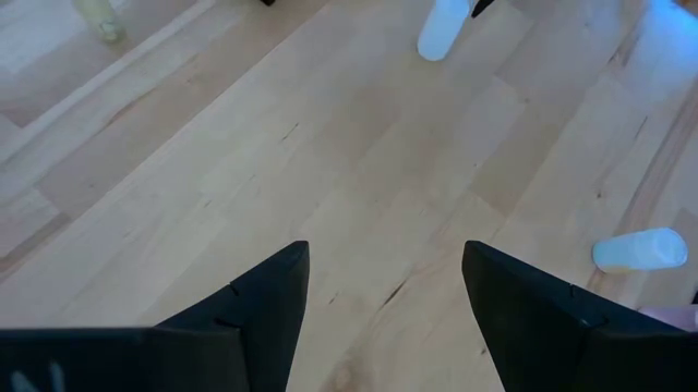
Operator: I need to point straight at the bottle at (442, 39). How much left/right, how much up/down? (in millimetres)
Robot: right: 78 / up: 85
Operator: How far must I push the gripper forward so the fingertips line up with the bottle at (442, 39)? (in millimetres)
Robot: 284
